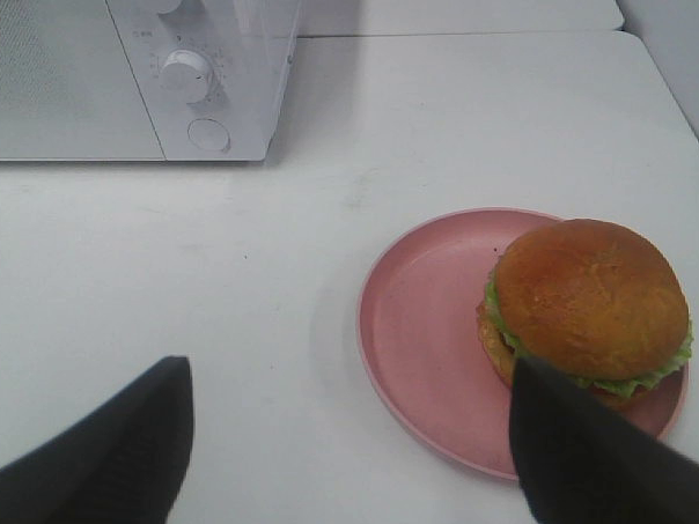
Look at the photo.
**Question:** Say the depth of the spot at pixel column 647, row 334. Use centimeters.
**Answer:** 30.2

**Question:** What is the depth value of the pink plate located at column 428, row 338? Use centimeters.
**Answer:** 40.7

**Question:** closer one? the spot at pixel column 358, row 426 / the burger located at column 591, row 303
**Answer:** burger located at column 591, row 303

**Question:** From the camera, how far is the spot at pixel column 521, row 48? Use centimeters.
**Answer:** 65.4

**Question:** What is the Euclidean distance between the burger located at column 591, row 303 and the pink plate located at column 428, row 338? Use centimeters.
**Answer:** 12.7

